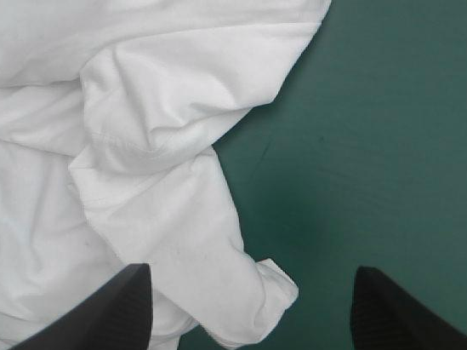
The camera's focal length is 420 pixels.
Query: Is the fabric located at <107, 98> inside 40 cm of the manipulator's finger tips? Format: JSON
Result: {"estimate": true}
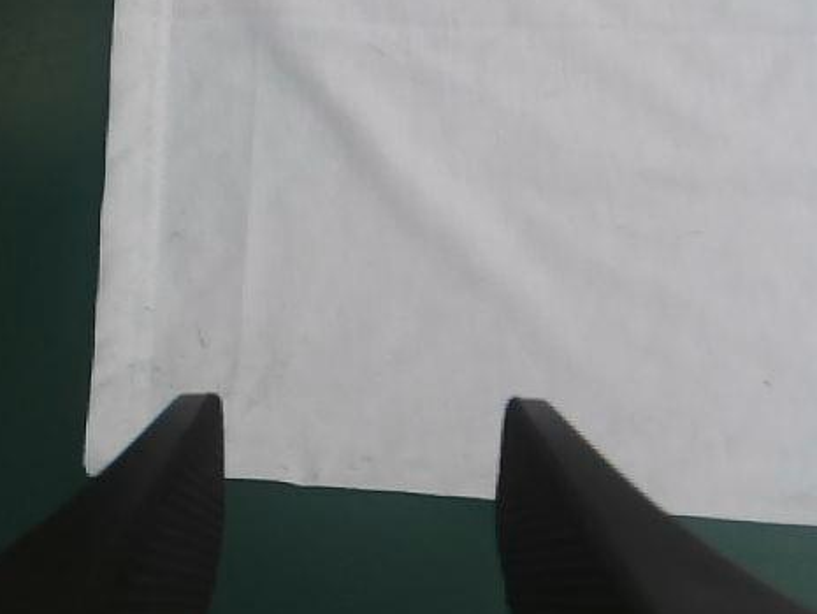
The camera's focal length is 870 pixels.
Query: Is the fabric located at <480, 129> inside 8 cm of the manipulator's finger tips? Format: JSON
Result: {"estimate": false}
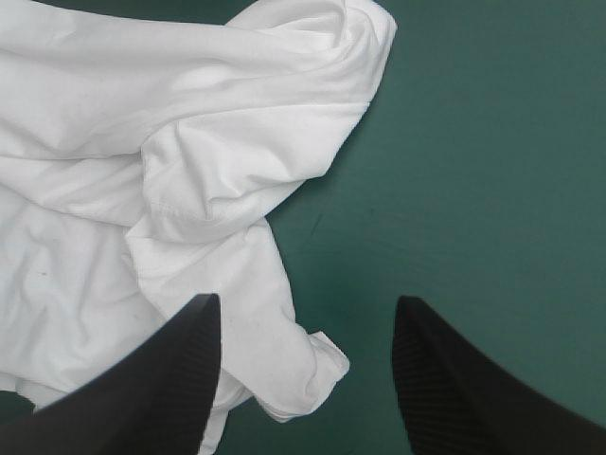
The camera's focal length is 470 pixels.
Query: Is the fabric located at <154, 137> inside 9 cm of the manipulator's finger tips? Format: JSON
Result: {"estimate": false}
